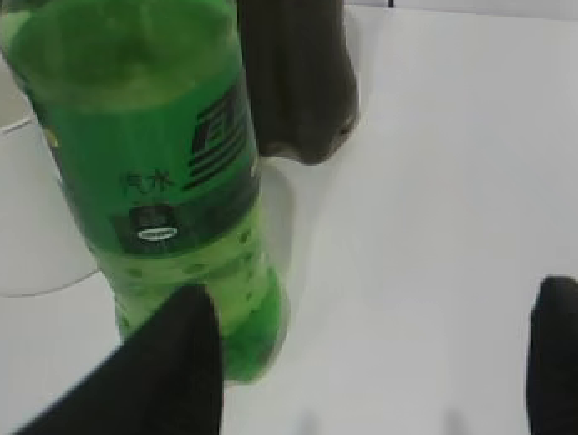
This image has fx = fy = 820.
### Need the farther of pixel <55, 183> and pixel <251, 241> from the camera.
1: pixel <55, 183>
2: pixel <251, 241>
1

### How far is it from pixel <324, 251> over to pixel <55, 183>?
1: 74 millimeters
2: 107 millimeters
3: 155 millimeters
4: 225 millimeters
2

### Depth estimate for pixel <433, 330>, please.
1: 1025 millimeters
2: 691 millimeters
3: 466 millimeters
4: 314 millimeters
4

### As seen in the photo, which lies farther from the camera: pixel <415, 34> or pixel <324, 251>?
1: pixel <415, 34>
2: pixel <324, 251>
1

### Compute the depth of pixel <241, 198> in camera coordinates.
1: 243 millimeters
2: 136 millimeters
1

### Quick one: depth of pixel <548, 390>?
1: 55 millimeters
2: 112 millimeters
2

